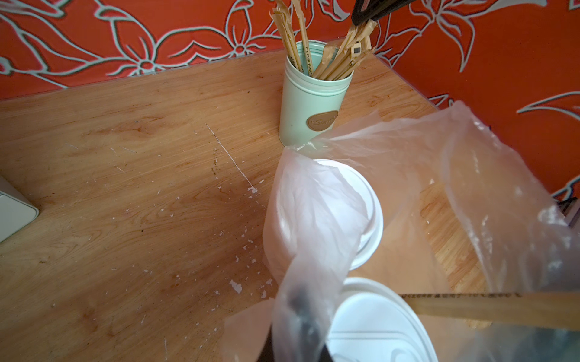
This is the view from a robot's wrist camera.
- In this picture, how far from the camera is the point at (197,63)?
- About 505 mm
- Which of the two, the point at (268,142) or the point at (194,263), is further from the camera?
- The point at (268,142)
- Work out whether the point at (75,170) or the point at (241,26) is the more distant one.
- The point at (241,26)
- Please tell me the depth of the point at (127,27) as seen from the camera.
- About 393 mm
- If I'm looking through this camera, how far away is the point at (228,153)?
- About 385 mm
